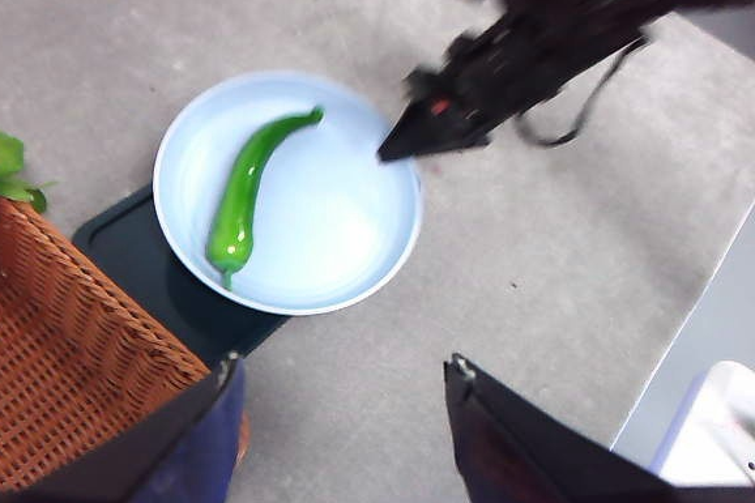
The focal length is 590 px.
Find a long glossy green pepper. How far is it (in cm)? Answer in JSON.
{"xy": [230, 235], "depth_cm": 42.8}
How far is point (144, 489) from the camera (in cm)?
6.3
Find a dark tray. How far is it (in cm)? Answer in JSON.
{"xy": [123, 241], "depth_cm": 45.7}
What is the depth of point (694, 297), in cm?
53.0
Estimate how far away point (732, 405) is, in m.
0.474
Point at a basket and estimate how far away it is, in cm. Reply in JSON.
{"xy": [45, 362], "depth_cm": 39.0}
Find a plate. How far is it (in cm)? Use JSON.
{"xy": [338, 212], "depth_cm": 49.7}
